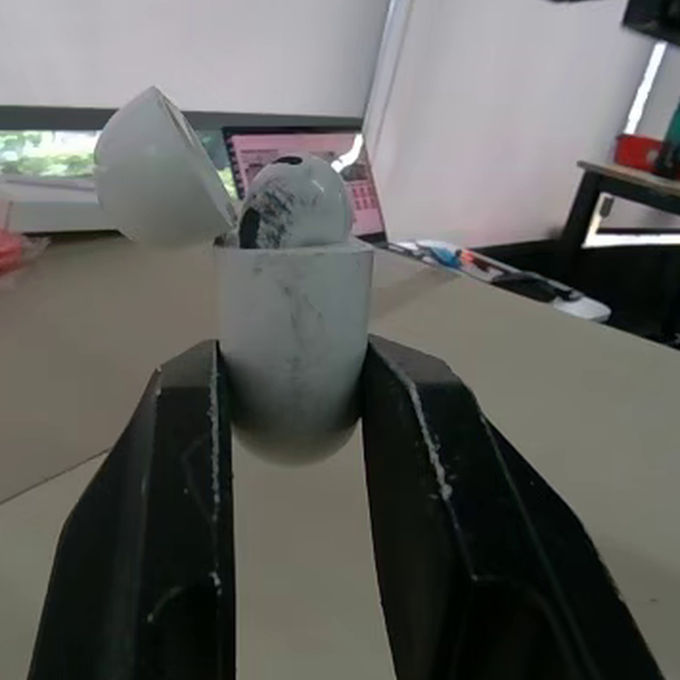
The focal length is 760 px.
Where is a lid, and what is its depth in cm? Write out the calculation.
Location: (161, 192)
Edge pixels: (113, 114), (194, 244)
Span in the image = sqrt((194 - 113)^2 + (244 - 114)^2) = 153 px
Real span: about 2.0 cm
Depth = focal length * real span / span in the image = 760 * 2.0 / 153 = 9.9 cm
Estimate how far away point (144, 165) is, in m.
0.095
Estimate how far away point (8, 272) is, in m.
0.502
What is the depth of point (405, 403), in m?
0.077
